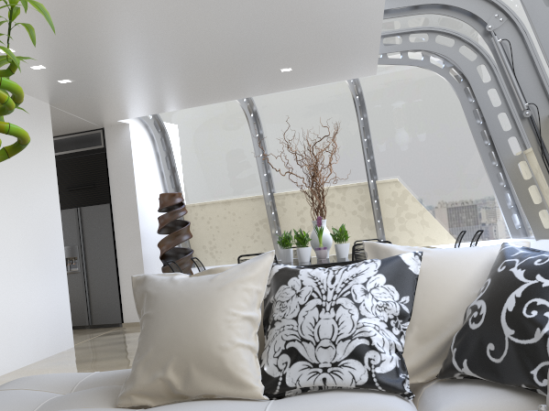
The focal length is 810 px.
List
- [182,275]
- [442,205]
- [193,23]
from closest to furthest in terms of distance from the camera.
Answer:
[182,275]
[193,23]
[442,205]

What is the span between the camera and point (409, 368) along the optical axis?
2727mm

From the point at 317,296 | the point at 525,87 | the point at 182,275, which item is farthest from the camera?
the point at 525,87

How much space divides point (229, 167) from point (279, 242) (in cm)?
343

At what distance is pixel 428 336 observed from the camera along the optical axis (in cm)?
274

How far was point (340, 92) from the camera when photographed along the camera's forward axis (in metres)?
11.4

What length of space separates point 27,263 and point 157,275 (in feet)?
18.8

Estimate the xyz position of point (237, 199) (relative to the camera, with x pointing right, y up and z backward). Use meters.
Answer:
(-0.56, 0.09, -12.26)

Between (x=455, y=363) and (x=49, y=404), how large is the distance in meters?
1.49

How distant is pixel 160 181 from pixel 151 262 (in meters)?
1.31

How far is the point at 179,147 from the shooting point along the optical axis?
40.8 feet

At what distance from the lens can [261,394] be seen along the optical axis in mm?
2623

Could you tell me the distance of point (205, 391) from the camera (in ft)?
8.75

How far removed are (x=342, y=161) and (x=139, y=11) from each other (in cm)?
575

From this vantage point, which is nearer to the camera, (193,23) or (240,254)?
(193,23)

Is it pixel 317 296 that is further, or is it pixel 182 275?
pixel 182 275

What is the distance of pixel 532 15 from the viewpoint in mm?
6330

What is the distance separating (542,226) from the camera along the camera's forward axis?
9261 mm

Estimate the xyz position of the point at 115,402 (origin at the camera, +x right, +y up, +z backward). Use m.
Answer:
(-0.57, -0.71, -2.88)

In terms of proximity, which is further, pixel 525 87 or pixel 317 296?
pixel 525 87

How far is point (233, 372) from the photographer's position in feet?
8.69

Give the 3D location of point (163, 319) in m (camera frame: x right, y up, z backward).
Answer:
(-0.39, -0.40, -2.80)

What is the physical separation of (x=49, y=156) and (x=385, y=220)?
484 cm
